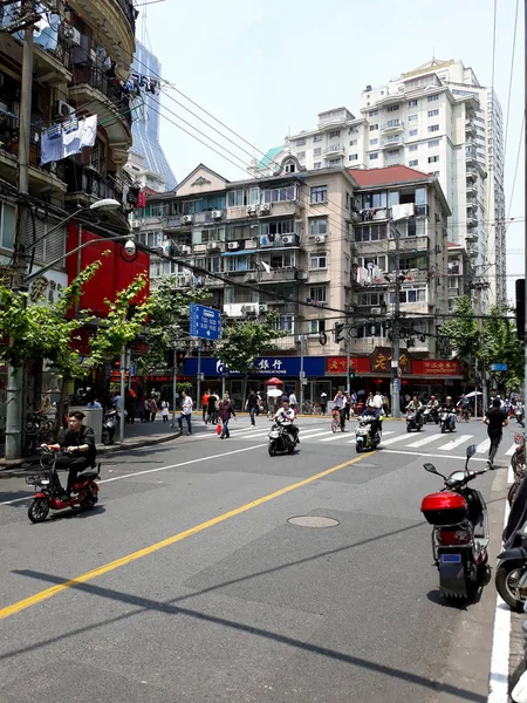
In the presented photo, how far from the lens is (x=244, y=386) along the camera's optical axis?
4572cm

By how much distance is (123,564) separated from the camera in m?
6.09

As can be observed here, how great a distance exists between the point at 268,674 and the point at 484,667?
1.52m

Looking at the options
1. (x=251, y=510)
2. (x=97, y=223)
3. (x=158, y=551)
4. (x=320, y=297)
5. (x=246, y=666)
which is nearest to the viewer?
(x=246, y=666)

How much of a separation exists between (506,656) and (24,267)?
1389 centimetres

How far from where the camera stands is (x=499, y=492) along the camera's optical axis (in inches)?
425

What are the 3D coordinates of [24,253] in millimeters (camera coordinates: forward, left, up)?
(14609, 6159, 2515)

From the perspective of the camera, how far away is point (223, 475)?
481 inches

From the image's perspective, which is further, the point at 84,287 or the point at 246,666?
the point at 84,287

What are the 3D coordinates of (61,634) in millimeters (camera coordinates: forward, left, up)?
(4359, 1550, -2170)

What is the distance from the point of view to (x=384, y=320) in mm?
39375

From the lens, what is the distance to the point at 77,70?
21.1 metres

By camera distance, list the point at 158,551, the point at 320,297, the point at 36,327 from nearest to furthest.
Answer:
the point at 158,551, the point at 36,327, the point at 320,297

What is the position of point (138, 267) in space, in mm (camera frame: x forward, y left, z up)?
(24781, 5441, 3653)

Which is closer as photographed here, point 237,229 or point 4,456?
point 4,456

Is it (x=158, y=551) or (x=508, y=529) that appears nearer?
(x=508, y=529)

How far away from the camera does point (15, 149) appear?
61.6ft

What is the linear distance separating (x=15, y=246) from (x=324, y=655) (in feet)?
43.8

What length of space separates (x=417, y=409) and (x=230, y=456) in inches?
464

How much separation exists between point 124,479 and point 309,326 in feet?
117

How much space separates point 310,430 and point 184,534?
18.3 meters

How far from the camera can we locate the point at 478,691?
366 centimetres

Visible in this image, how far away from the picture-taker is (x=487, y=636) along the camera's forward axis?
448cm
